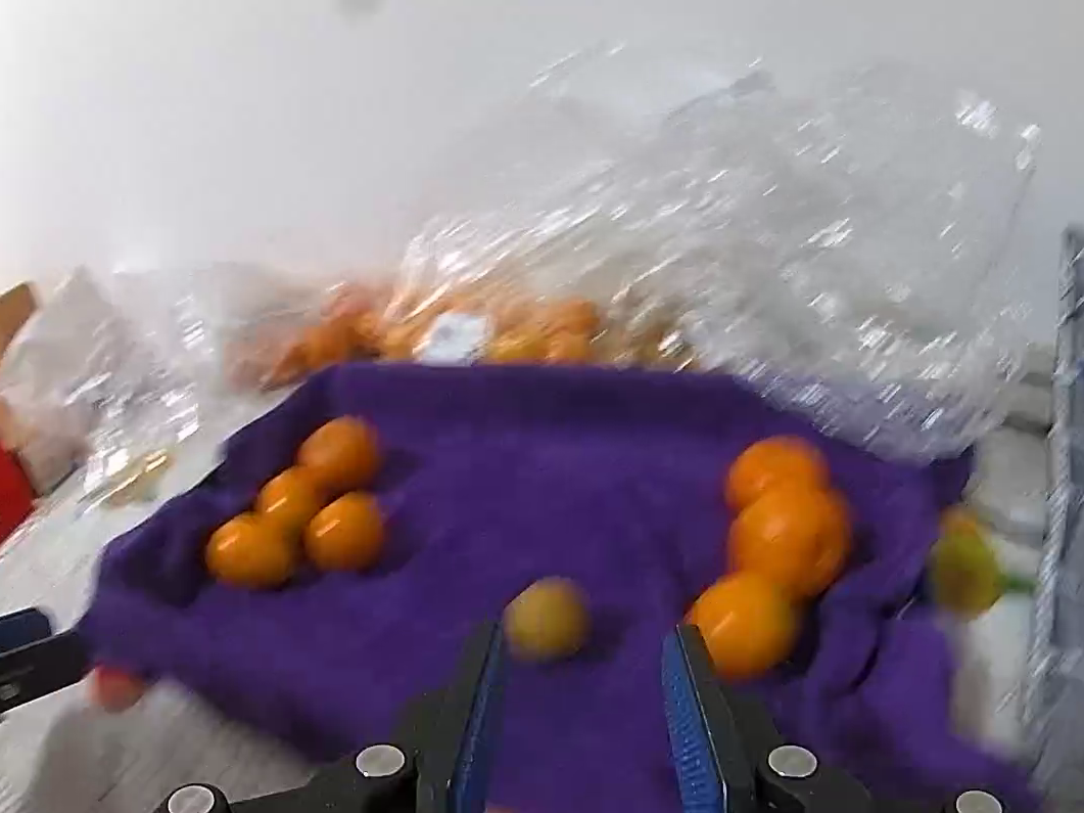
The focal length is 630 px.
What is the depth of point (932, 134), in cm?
20.2
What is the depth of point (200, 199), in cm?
52.5
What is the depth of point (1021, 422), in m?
0.279
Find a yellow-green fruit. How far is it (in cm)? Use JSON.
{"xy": [549, 623], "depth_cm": 20.4}
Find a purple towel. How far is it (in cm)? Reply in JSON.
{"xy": [515, 475], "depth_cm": 30.8}
